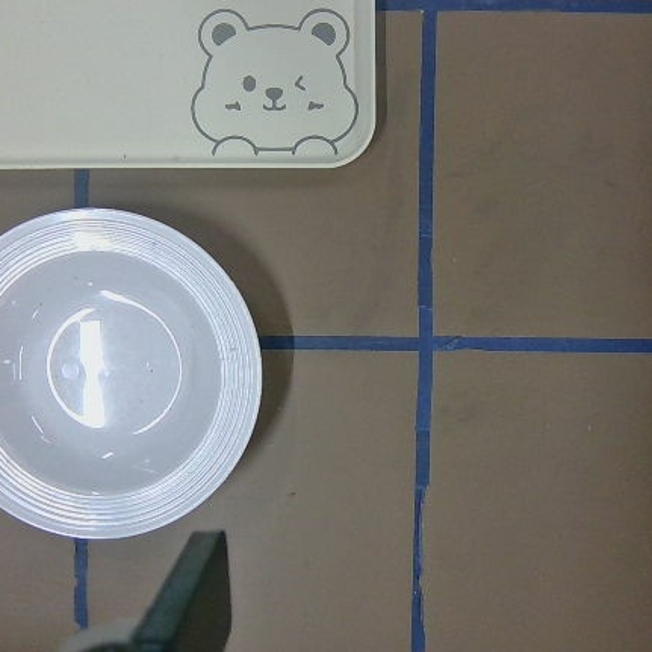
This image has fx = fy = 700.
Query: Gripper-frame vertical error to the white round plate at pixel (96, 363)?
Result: 1.3 in down
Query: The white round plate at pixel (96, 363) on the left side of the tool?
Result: Yes
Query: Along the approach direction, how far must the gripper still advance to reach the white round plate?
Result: Approximately 13.3 in
